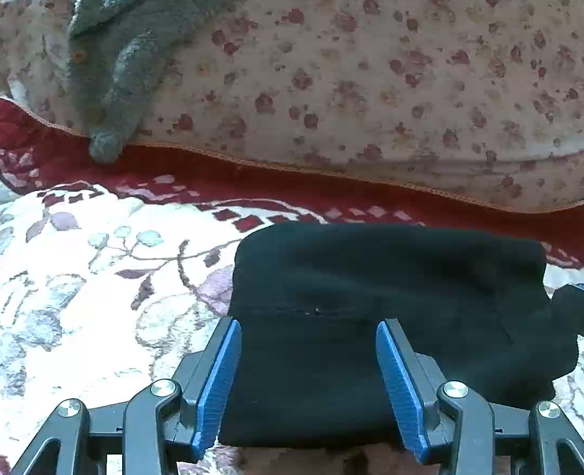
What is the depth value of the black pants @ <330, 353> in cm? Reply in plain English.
The estimated depth of the black pants @ <330, 353> from the camera is 16 centimetres.
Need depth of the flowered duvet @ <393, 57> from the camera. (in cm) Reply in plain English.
Relative to the camera, the flowered duvet @ <393, 57> sits at a depth of 41 centimetres.
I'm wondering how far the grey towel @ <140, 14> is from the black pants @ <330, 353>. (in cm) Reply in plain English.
The black pants @ <330, 353> and the grey towel @ <140, 14> are 49 centimetres apart.
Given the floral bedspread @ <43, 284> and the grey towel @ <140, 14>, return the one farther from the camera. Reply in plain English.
Given the floral bedspread @ <43, 284> and the grey towel @ <140, 14>, the farther one from the lens is the grey towel.
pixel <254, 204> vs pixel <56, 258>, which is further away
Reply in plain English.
Of the two, pixel <254, 204> and pixel <56, 258>, the farther is pixel <254, 204>.
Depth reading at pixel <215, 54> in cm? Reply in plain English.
Judging by eye, pixel <215, 54> is 41 centimetres from the camera.
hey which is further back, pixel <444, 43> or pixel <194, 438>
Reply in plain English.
Of pixel <444, 43> and pixel <194, 438>, the more distant from the viewpoint is pixel <444, 43>.
